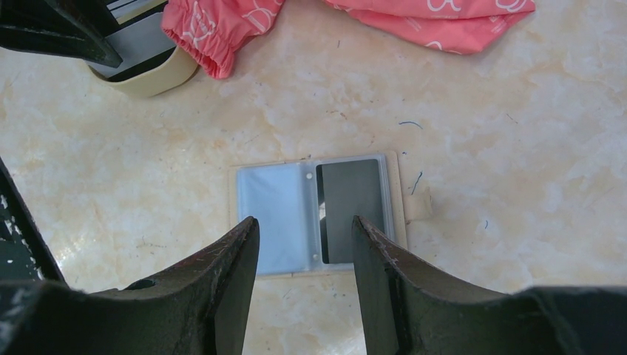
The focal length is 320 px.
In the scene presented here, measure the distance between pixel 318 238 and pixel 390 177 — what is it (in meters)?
0.083

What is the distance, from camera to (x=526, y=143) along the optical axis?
271mm

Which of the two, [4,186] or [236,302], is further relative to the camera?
[4,186]

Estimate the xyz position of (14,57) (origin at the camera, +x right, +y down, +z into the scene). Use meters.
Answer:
(-0.346, -0.141, 0.366)

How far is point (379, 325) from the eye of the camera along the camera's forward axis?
93 millimetres

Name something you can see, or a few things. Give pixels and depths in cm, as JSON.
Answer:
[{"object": "card holder", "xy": [277, 207], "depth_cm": 28.6}]

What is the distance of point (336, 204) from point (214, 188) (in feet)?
0.397

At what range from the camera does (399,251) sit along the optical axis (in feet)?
0.332

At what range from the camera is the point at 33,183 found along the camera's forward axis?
340 millimetres

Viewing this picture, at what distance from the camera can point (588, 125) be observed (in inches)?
10.49

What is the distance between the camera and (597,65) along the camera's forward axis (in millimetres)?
272

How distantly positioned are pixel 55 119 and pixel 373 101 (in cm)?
34.1

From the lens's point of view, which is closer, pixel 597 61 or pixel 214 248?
pixel 214 248

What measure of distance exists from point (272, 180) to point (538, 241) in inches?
9.05

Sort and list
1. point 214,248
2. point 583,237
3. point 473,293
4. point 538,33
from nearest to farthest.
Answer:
point 473,293, point 214,248, point 583,237, point 538,33

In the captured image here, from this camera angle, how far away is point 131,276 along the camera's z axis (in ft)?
1.012

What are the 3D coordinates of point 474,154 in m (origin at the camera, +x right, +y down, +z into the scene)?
(0.139, -0.022, 0.276)

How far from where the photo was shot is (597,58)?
0.894ft
